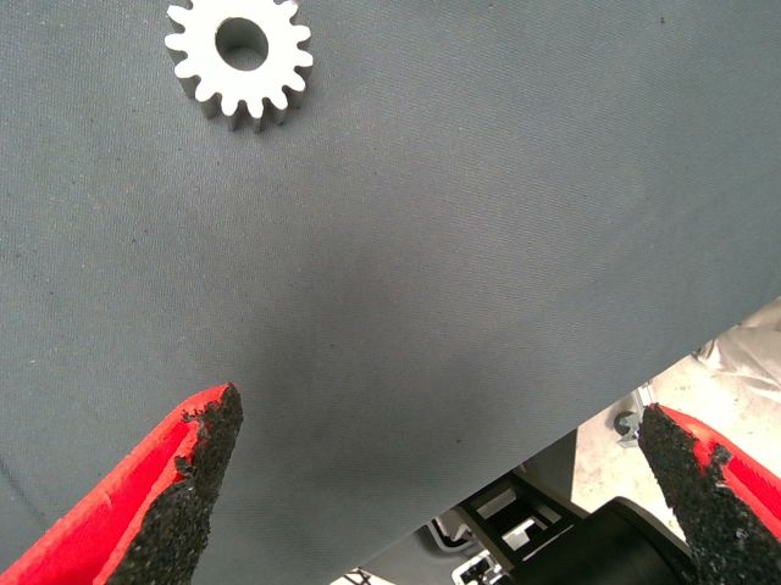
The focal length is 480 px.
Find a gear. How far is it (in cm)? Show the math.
Position in the image: (215, 27)
Endpoints: (176, 65), (311, 65)
Size in the image = 311 - 176 = 135 px
True size ≈ 3.8 cm
Depth = focal length × true size / size in the image = 480 × 3.8 / 135 = 13.5 cm
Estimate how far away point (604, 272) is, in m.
0.213
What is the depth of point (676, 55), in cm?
20.8
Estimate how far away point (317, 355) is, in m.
0.180
